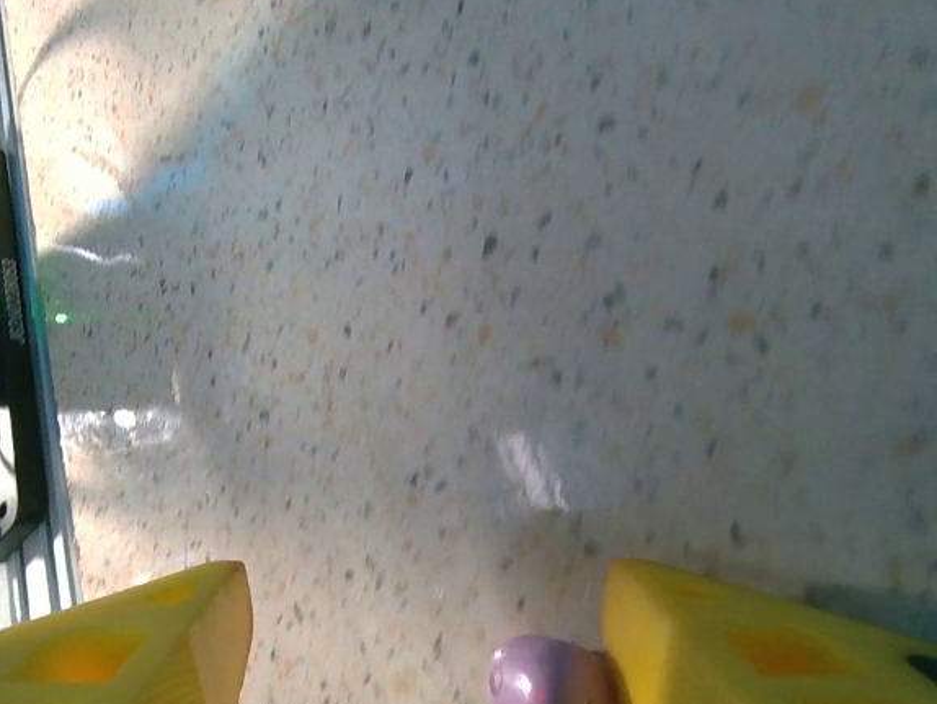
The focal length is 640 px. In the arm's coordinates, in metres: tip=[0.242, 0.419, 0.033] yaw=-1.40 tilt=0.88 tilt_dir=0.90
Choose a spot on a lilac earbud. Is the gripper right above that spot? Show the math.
Lilac earbud: pixel (550, 691)
Spot straight below the gripper: (511, 571)
Gap right in the image: about 0.013 m
Gap up in the image: about -0.014 m
Image right, in the arm's axes = (cos(yaw), sin(yaw)) = (cos(-1.40), sin(-1.40)) = (0.170, -0.985)
Image up, in the arm's axes = (-sin(yaw), cos(yaw)) = (0.985, 0.170)
Move = gap right * image right + gap up * image up = 0.013 * (0.170, -0.985) + (-0.014) * (0.985, 0.170) = (-0.012, -0.015) m
Goal = tip + move = (0.242, 0.419) + (-0.012, -0.015) = (0.230, 0.404) m
Length of the move = sqrt((-0.012)^2 + (-0.015)^2) = 0.019 m
Lined up (within 0.02 m)? 0.019 < 0.02, so yes
